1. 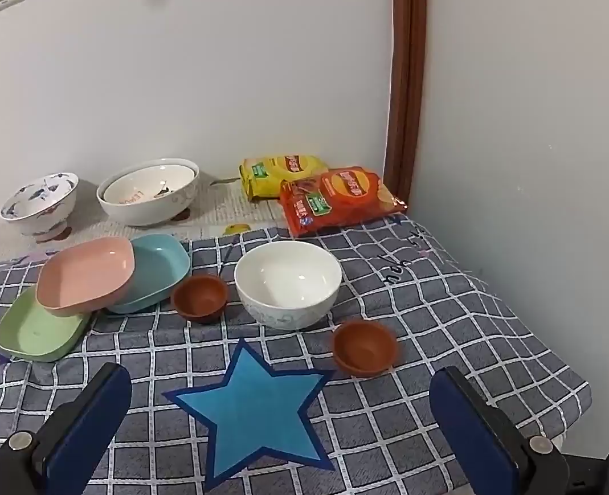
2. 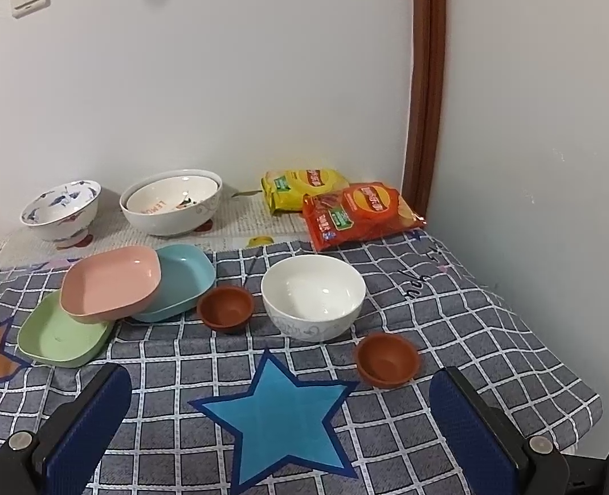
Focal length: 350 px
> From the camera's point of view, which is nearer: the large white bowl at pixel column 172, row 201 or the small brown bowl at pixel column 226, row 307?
the small brown bowl
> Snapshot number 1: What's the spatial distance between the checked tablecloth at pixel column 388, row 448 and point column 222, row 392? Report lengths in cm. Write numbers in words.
seventeen centimetres
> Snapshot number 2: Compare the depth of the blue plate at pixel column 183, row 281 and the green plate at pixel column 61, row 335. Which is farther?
the blue plate
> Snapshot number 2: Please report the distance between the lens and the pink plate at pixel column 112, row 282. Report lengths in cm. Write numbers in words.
forty-four centimetres
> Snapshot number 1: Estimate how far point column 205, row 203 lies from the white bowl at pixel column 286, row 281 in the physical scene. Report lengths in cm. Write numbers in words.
thirty centimetres
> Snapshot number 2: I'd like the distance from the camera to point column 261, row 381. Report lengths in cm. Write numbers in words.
thirty-six centimetres
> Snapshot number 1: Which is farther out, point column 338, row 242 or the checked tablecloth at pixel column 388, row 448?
point column 338, row 242
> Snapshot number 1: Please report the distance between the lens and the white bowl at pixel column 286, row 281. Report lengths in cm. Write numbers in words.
forty-four centimetres
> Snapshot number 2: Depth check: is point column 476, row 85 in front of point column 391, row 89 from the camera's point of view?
yes
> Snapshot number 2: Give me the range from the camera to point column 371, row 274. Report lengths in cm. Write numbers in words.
fifty-one centimetres
